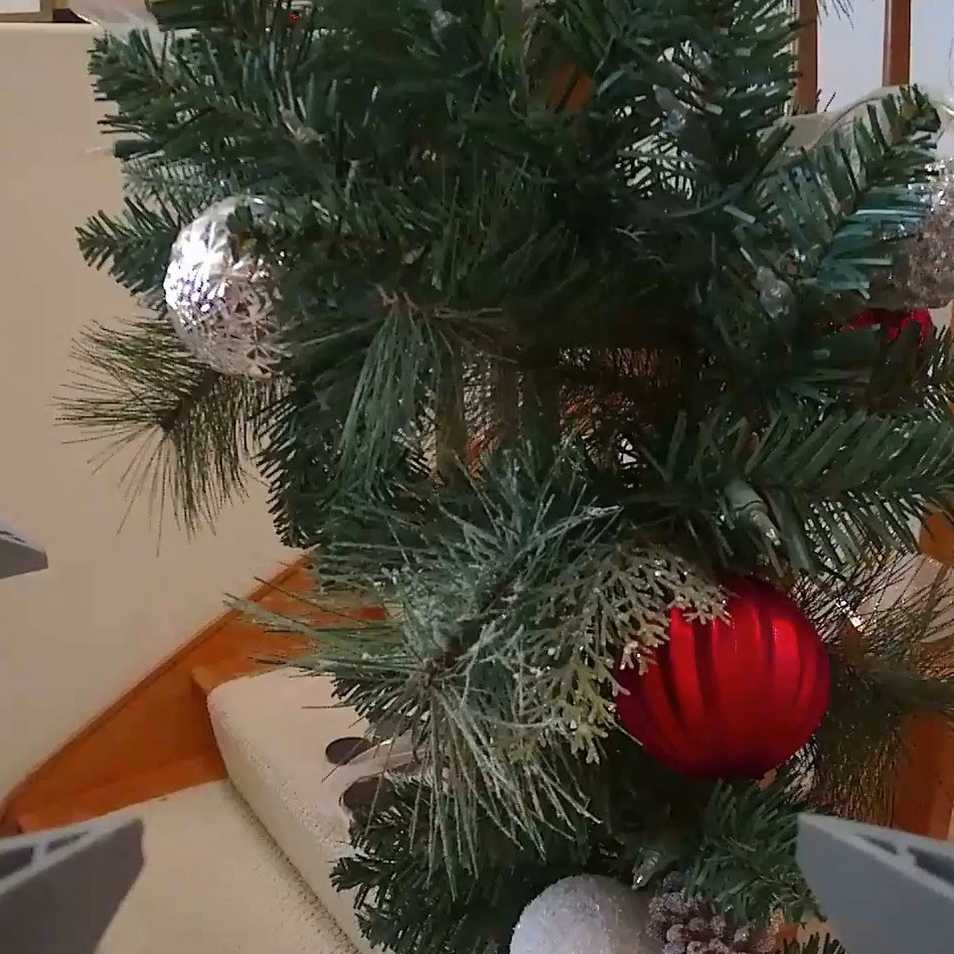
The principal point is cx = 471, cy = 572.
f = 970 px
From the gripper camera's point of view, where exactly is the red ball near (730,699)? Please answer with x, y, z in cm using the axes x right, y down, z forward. (8.6, 4.3, 31.7)
